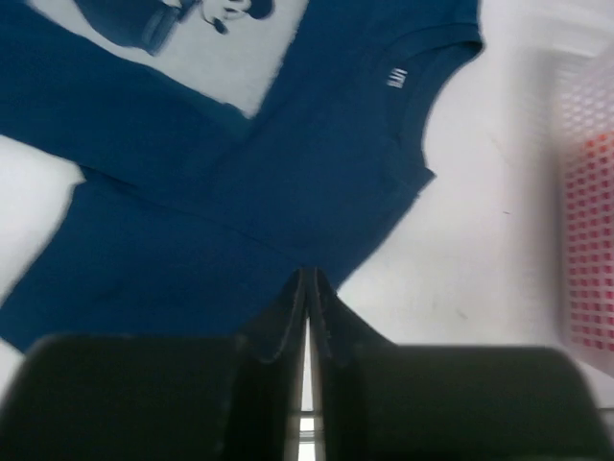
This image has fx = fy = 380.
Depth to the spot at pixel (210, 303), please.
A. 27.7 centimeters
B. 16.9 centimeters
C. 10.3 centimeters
A
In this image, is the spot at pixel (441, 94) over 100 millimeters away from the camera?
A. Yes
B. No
A
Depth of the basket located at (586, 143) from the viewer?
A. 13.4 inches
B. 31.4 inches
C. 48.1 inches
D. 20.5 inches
A
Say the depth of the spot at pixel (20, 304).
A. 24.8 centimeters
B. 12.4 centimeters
A
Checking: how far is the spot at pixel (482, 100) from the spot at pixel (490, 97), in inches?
0.5 inches
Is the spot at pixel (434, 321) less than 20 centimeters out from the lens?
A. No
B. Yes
A
